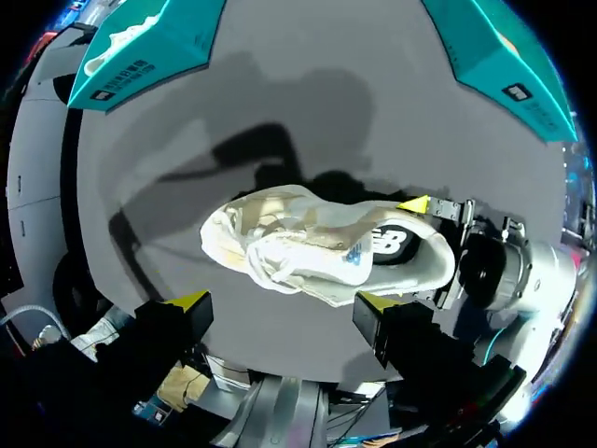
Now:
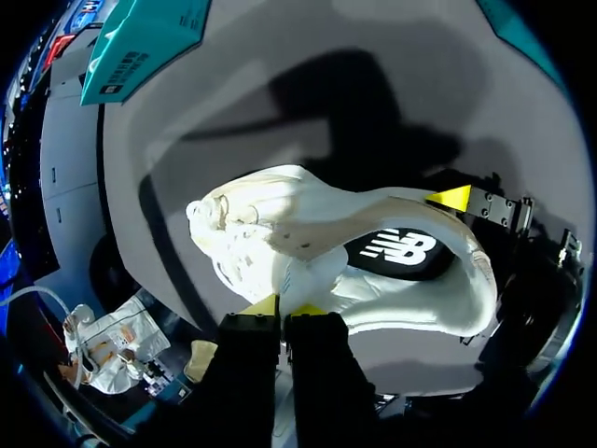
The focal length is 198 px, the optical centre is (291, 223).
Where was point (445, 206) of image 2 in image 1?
[410, 211]
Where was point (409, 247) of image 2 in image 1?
[387, 241]
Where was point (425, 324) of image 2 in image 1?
[410, 288]
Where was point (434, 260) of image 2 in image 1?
[406, 249]
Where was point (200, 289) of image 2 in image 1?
hidden
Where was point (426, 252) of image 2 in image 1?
[400, 243]
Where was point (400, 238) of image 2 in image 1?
[381, 235]
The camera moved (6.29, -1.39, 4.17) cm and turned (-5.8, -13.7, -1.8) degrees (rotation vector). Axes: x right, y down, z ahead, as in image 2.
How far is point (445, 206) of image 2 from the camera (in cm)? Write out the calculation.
In image 1: (410, 211)
Lens distortion: too large to triangulate
Depth by eye ≈ 11.3 cm
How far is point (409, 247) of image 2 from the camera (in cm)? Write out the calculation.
In image 1: (387, 241)
Lens distortion: too large to triangulate
Depth by eye ≈ 13.0 cm
